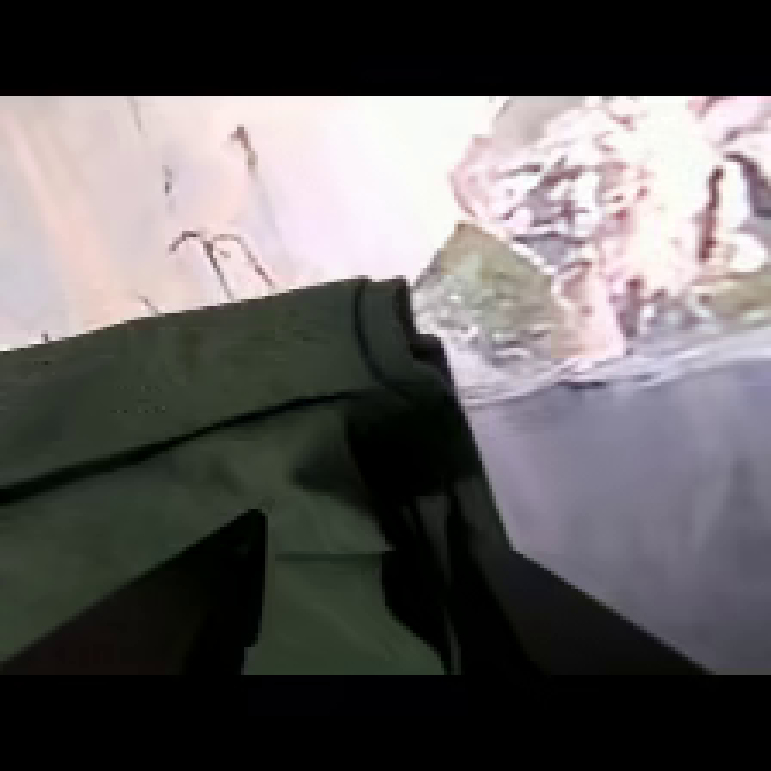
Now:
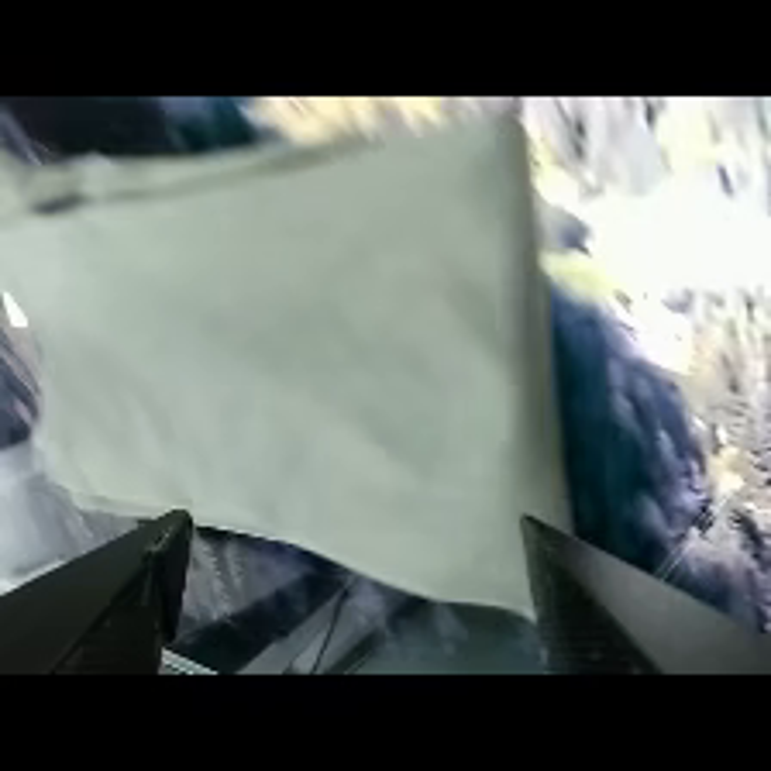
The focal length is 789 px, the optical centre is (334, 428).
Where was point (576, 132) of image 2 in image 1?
moved
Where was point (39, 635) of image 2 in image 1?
on the gripper
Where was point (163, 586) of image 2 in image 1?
on the gripper
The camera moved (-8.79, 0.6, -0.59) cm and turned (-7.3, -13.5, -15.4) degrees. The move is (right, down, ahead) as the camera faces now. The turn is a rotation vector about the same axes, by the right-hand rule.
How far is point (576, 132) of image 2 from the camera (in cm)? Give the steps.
Match in image 1: it moved, so can't triangulate
Depth by eye ≈ 23.3 cm
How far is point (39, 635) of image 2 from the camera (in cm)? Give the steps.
Match in image 1: it moves with the camera, so can't triangulate
Depth by eye ≈ 11.0 cm
